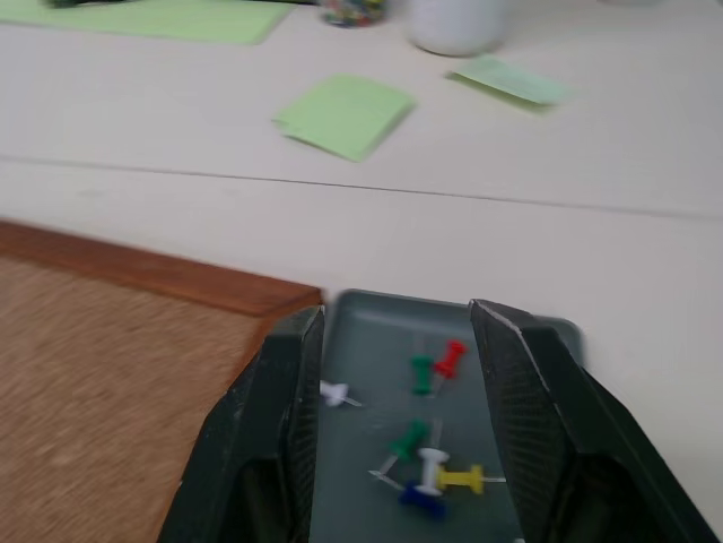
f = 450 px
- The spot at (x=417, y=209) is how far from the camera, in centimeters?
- Around 23.7cm.
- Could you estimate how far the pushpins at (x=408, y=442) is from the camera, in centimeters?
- 15.1cm.
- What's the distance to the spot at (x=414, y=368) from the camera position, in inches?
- 6.7in, roughly.
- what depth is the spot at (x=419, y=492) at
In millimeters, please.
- Depth: 141mm.
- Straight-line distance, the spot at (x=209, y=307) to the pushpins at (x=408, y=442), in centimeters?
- I get 9.3cm.
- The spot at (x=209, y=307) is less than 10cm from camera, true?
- No
